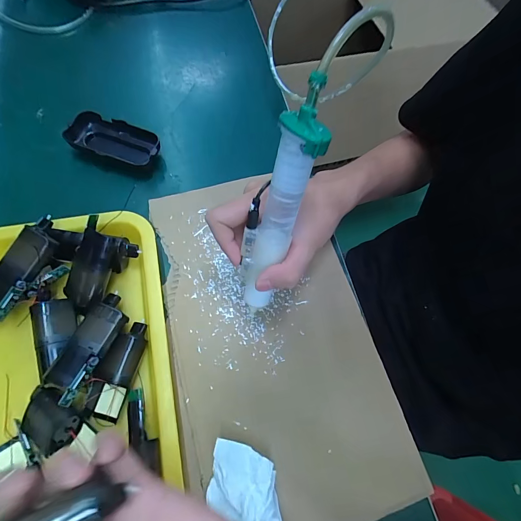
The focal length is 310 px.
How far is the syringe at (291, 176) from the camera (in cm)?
23.3
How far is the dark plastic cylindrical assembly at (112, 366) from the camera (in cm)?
29.2
